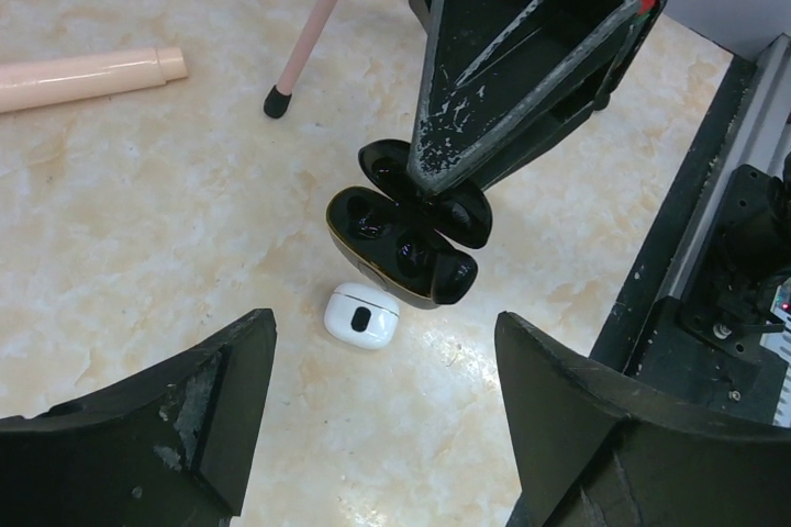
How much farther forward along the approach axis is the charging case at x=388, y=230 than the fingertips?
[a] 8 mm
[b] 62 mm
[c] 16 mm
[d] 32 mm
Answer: d
